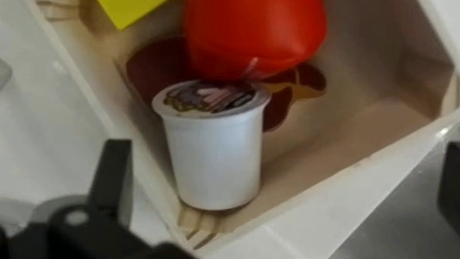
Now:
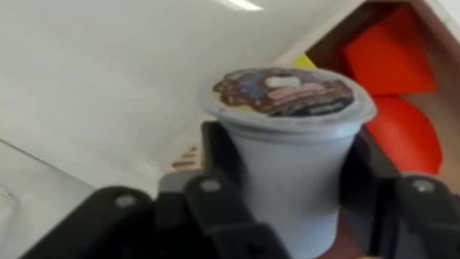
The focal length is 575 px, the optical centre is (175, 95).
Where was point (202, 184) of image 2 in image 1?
on the gripper
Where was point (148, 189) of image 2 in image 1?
[24, 46]
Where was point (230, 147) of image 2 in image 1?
on the gripper
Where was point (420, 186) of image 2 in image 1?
on the gripper
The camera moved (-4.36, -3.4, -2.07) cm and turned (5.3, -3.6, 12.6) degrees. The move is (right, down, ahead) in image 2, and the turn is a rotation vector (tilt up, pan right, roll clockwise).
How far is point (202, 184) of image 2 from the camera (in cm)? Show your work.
Match in image 1: it moves with the camera, so can't triangulate
Depth by eye ≈ 12.7 cm
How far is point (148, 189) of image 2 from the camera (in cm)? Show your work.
Match in image 1: (24, 46)
Lens distortion: small
Without the rotation = (24, 46) rotated by (-5.3, 3.6, -12.6) degrees = (61, 129)
Disparity in x = 61 − 148 = -87 px
Pixels from centre = 61 − 175 = -114 px
Depth = (focal length × move right − pixels from centre × move ahead) ÷ disparity = (575 × (-4.36) − (-114) × (-2.07)) ÷ (-87) = (-2507 − 235.98) ÷ (-87) = -2742.98 ÷ (-87) = 31.5 cm
